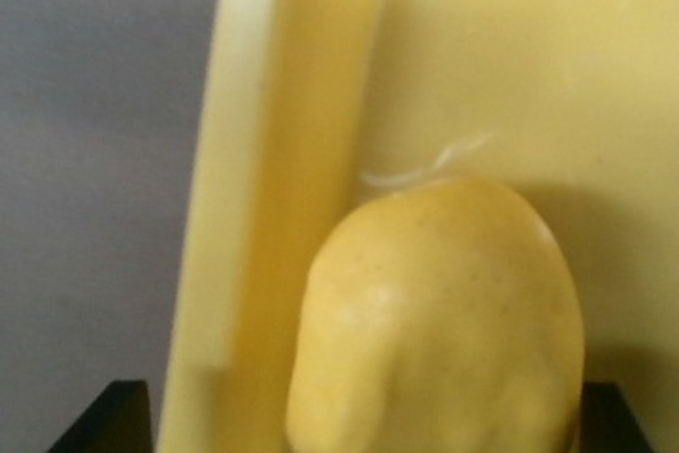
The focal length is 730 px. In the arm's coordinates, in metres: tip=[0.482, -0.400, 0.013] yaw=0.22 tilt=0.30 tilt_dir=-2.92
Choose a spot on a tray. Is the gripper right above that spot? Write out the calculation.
Tray: at (229, 167)
Where the gripper would land: (367, 429)
Gap right in the picture ≈ -0.028 m
Gap up in the picture ≈ 0.059 m
Picture right, in the arm's axes = (cos(yaw), sin(yaw)) = (cos(0.22), sin(0.22)) = (0.976, 0.218)
Picture up, in the arm's axes = (-sin(yaw), cos(yaw)) = (-0.218, 0.976)
Move = gap right · picture right + gap up · picture up = -0.028 · (0.976, 0.218) + 0.059 · (-0.218, 0.976) = (-0.040, 0.051) m
Target = tip + move = (0.482, -0.400) + (-0.040, 0.051) = (0.442, -0.349) m
Length of the move = √((-0.040)² + 0.051²) = 0.065 m
Lined up (within 0.02 m)? 0.065 ≥ 0.02, so no
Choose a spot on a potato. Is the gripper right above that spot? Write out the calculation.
Potato: at (436, 374)
Where the gripper would land: (367, 429)
Gap right in the picture ≈ 0.024 m
Gap up in the picture ≈ 0.025 m
Picture right, in the arm's axes = (cos(yaw), sin(yaw)) = (cos(0.22), sin(0.22)) = (0.976, 0.218)
Picture up, in the arm's axes = (-sin(yaw), cos(yaw)) = (-0.218, 0.976)
Move = gap right · picture right + gap up · picture up = 0.024 · (0.976, 0.218) + 0.025 · (-0.218, 0.976) = (0.018, 0.030) m
Target = tip + move = (0.482, -0.400) + (0.018, 0.030) = (0.500, -0.370) m
Length of the move = √(0.018² + 0.030²) = 0.035 m
Lined up (within 0.02 m)? 0.035 ≥ 0.02, so no
